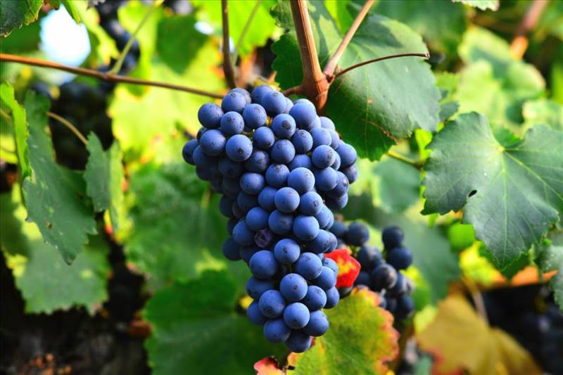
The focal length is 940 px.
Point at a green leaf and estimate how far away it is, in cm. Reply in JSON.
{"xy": [54, 188], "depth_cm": 58.5}
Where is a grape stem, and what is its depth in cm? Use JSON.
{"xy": [69, 126], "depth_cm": 66.8}
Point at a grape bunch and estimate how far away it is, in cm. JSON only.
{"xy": [277, 203], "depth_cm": 49.7}
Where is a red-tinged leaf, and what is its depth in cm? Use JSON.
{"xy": [345, 267], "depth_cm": 54.1}
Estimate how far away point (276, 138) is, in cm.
51.3
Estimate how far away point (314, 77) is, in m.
0.54
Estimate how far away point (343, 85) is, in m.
0.56
